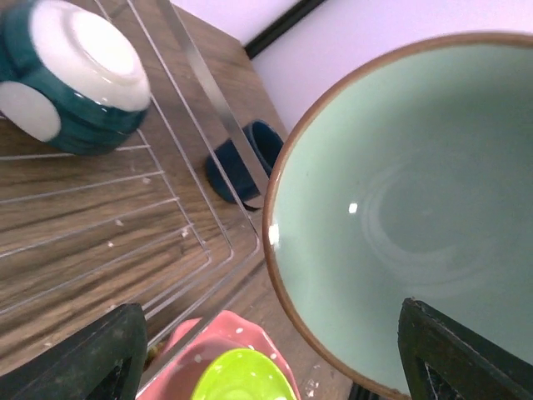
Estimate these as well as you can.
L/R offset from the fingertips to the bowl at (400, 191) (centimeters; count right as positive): +6.3
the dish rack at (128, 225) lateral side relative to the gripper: left
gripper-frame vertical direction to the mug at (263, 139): down
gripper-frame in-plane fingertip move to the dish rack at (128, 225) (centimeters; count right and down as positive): (-12.8, +7.0)
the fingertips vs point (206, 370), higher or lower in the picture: higher
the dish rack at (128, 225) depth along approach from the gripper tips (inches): 7.3
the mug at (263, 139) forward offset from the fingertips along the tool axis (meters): 0.376
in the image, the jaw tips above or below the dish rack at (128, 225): below
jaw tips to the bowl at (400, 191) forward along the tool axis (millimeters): 73
